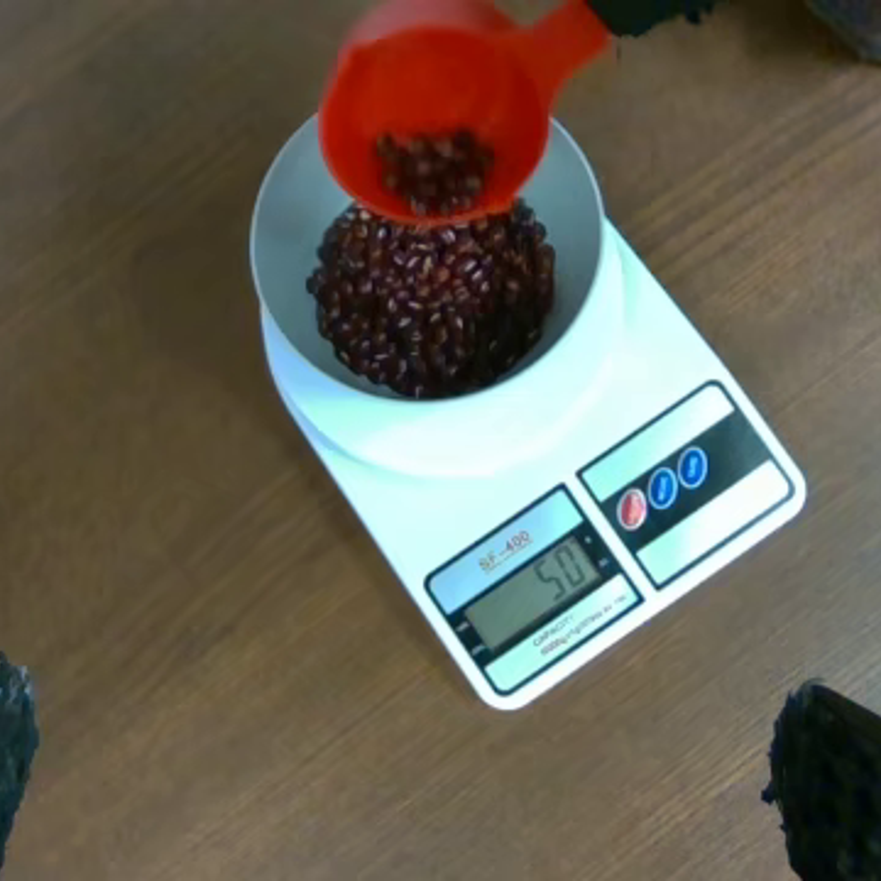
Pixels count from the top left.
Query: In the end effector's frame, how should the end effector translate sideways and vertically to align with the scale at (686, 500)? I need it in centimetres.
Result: right 10.5, then down 8.5
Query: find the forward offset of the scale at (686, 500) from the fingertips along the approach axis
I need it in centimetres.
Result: 19.8
